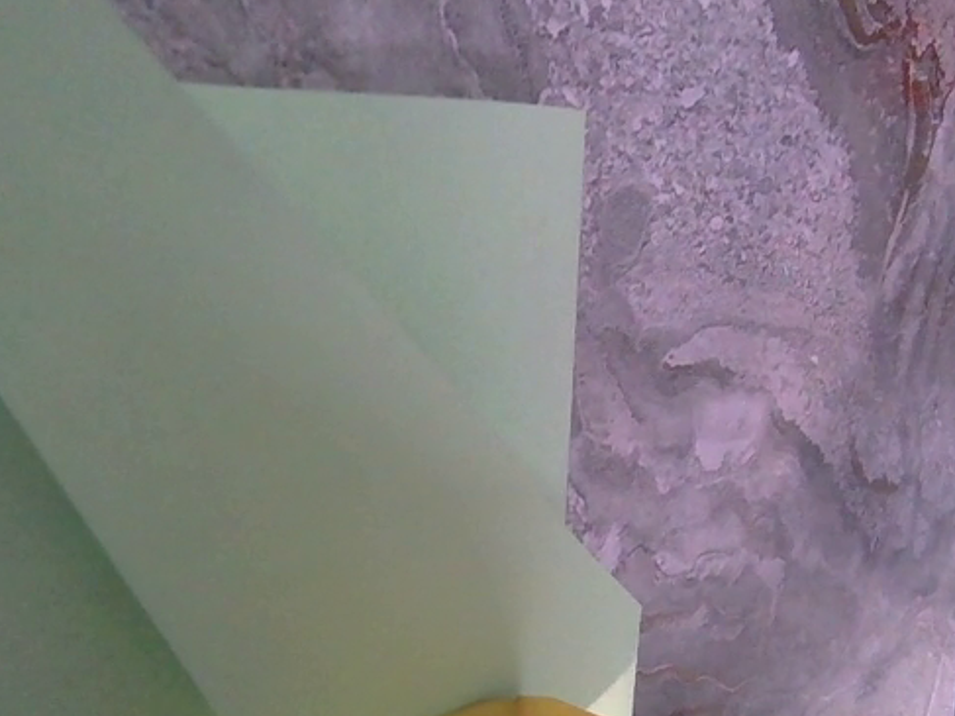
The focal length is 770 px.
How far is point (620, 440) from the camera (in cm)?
12.2
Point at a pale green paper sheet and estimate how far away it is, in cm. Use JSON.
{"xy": [353, 567], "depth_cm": 7.7}
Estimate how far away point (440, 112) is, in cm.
8.2
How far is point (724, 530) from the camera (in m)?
0.15
